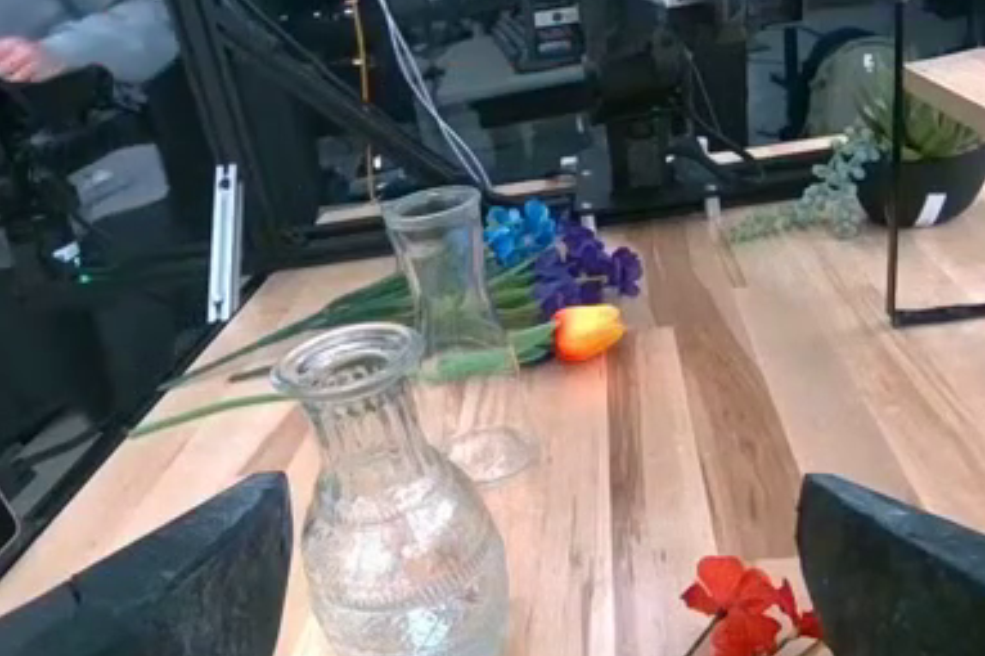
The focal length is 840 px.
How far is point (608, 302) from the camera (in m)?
0.595
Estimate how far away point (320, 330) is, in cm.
64.2
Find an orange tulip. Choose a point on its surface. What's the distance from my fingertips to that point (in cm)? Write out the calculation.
Where the fingertips would meet: pixel (560, 505), depth ≈ 10.9 cm
Orange tulip: pixel (592, 330), depth ≈ 52.0 cm
Forward = object depth - fingertip depth = 52.0 - 10.9 = 41.1 cm
Right of the fingertips ≈ 6.0 cm
Down from the fingertips ≈ -3.8 cm
Total distance = √(forward² + right² + down²) = √(41.1² + 6.0² + (-3.8)²) = 41.7 cm
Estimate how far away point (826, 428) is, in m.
0.416
